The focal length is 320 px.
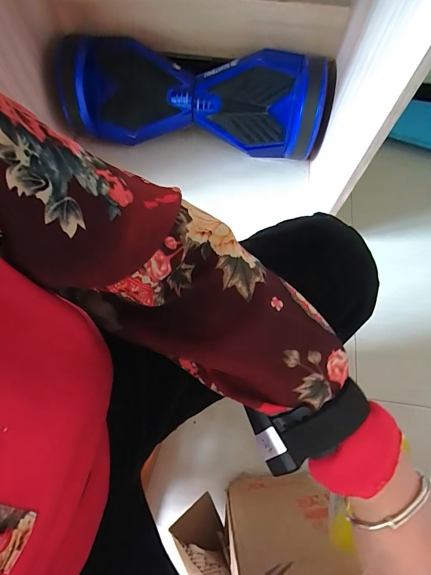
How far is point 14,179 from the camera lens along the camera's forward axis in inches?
5.96

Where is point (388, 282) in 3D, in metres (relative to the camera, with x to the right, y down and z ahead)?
(0.367, -0.010, 0.682)

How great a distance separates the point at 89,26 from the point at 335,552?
1.046 meters

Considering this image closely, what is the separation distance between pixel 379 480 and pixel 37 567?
0.745ft

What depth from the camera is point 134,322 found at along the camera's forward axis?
0.243 metres

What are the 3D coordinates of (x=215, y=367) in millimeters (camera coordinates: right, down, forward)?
(0, 55, 221)

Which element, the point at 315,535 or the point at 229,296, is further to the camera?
the point at 315,535

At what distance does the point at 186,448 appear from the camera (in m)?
0.608

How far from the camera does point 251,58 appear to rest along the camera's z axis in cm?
69.4

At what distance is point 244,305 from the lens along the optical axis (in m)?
0.225

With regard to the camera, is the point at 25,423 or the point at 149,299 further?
the point at 149,299

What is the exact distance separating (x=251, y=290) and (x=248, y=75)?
66.1 centimetres

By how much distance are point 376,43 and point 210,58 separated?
385mm

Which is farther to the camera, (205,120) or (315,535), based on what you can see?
(205,120)

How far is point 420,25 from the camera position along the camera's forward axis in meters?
0.489

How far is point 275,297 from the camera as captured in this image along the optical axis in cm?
23.0

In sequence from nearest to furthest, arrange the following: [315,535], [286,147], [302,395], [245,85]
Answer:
[302,395] < [315,535] < [245,85] < [286,147]

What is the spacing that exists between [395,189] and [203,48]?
1.815 feet

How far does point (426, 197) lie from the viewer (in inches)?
31.11

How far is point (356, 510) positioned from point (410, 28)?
63.3 centimetres

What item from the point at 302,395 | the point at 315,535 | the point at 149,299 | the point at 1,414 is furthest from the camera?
the point at 315,535

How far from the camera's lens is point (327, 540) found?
37.2 centimetres

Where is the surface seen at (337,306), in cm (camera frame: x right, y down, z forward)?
(11.5, 1.8, 30.2)
